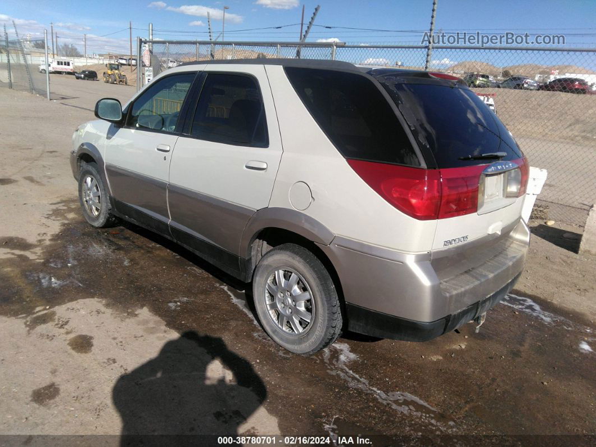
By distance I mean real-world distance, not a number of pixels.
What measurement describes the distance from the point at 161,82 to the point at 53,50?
78.5 metres

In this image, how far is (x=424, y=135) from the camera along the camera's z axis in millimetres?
2586

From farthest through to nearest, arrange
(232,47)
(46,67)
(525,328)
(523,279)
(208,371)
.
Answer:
(46,67) → (232,47) → (523,279) → (525,328) → (208,371)

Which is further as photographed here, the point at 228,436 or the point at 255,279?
the point at 255,279

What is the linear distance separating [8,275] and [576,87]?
11.3 m

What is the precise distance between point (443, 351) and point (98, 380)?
242cm

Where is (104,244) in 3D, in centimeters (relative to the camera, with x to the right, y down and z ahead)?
(-209, 23, 497)

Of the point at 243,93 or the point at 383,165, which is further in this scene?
the point at 243,93

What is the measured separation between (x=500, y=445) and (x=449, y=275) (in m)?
0.98

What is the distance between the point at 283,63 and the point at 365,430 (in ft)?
8.05

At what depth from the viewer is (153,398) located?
2678mm

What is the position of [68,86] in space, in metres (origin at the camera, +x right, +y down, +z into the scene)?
(-16.45, -9.85, 32.97)

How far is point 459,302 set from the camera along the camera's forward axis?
2695 mm

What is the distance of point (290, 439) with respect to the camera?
2484 millimetres

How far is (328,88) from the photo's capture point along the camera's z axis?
2941 millimetres

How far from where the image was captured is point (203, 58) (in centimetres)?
1023

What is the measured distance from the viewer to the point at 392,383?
3.05 metres

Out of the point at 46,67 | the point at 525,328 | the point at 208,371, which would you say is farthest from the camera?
the point at 46,67

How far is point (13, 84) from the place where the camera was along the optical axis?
24.6m

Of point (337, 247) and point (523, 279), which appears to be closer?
point (337, 247)

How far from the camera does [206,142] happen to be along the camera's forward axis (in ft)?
11.9

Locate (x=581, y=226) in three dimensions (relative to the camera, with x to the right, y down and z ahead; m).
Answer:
(4.42, 0.05, 7.18)

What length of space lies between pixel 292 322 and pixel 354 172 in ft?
3.89
